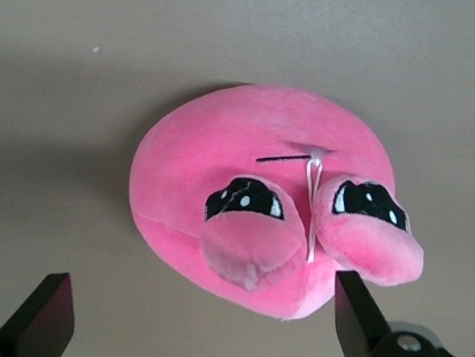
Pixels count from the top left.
- forward reach from the jaw tips to the toy seen at (262, 185): 6.5 centimetres
- the toy seen at (262, 185) left-right relation to gripper: Right
- Wrist camera up/down from the tool axis toward the toy seen at (262, 185): Up
